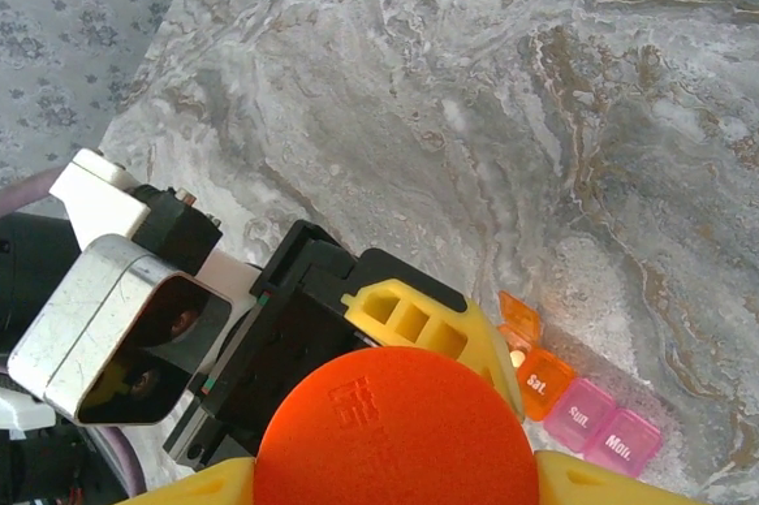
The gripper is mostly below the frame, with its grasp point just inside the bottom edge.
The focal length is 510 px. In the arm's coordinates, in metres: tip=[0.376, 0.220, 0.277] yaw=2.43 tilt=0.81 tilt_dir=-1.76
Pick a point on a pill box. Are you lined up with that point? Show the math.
Pill box: at (582, 405)
Where the gripper would land if lowered vertically: (394, 483)
Error right in the picture ≈ 0.004 m
Error up in the picture ≈ 0.015 m
Picture right, in the arm's axes = (cos(yaw), sin(yaw)) = (cos(2.43), sin(2.43)) = (-0.757, 0.653)
Picture up, in the arm's axes = (-sin(yaw), cos(yaw)) = (-0.653, -0.757)
Move = error right · picture right + error up · picture up = 0.004 · (-0.757, 0.653) + 0.015 · (-0.653, -0.757) = (-0.013, -0.009) m
Goal = tip + move = (0.376, 0.220) + (-0.013, -0.009) = (0.363, 0.211) m
Distance to move = √((-0.013)² + (-0.009)²) = 0.016 m
Lined up (within 0.02 m)? 0.016 < 0.02, so yes
